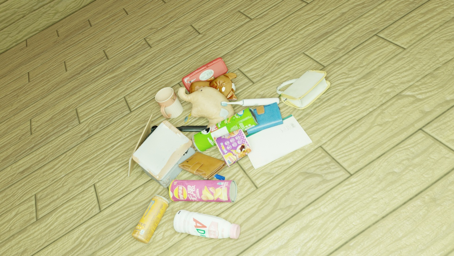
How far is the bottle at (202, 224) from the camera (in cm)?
95.8
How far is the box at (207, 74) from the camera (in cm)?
143.5
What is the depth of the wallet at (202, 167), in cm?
111.0
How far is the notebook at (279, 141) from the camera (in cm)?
111.4
